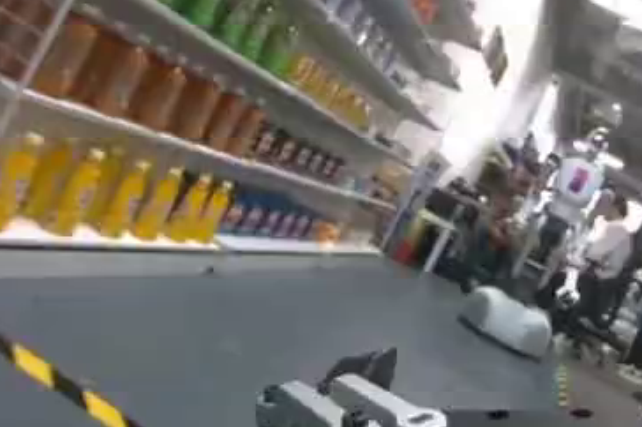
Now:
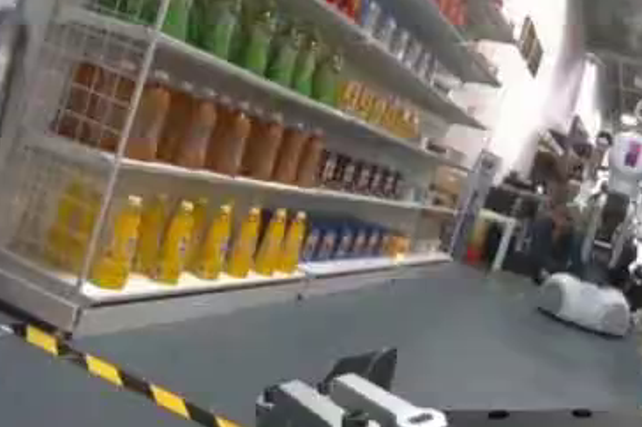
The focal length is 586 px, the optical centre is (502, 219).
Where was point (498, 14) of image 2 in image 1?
[468, 19]
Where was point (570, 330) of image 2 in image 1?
[489, 345]
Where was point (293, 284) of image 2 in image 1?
[206, 256]
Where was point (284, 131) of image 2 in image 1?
[223, 94]
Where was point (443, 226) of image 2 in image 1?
[379, 220]
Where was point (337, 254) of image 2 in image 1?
[261, 232]
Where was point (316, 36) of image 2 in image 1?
[274, 2]
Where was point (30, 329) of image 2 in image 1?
out of view
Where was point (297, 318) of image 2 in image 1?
[202, 292]
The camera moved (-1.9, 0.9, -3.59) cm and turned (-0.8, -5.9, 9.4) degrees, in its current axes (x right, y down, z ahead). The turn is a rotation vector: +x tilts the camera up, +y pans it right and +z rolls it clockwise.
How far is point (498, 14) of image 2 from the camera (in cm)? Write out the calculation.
Same point in image 1: (468, 19)
Lens distortion: small
With the camera's turn undone = (468, 19) rotated by (0.8, 5.9, -9.4) degrees = (495, 14)
Disparity in x = 495 - 498 = -3 px, too small to triangulate
Depth ≈ 335.7 cm
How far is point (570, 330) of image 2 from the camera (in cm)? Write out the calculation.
Same point in image 1: (489, 345)
Lens distortion: small
With the camera's turn undone = (489, 345) rotated by (0.8, 5.9, -9.4) degrees = (569, 333)
Disparity in y = 333 - 330 = 3 px, too small to triangulate
Depth ≈ 372.4 cm
